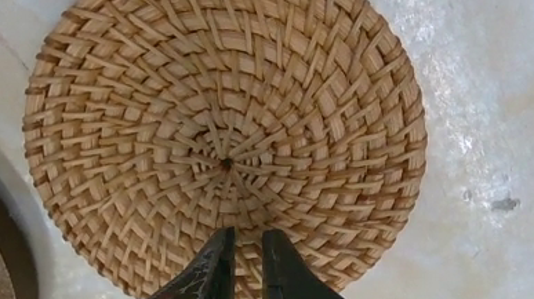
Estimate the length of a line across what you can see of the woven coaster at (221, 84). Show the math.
Actual size ≈ 10.5 cm
Opposite edges: (31, 81), (421, 175)
Size in the image = √((421 - 31)² + (175 - 81)²) = 401 px
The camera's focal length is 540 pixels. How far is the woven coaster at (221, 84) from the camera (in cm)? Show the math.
Depth = focal length × actual size / size in the image = 540 × 10.5 / 401 = 14.1 cm
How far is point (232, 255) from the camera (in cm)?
13.6
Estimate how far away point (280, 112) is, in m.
0.139
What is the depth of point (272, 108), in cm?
13.9
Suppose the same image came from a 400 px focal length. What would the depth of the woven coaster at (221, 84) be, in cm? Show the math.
Depth = focal length × actual size / size in the image = 400 × 10.5 / 401 = 10.5 cm
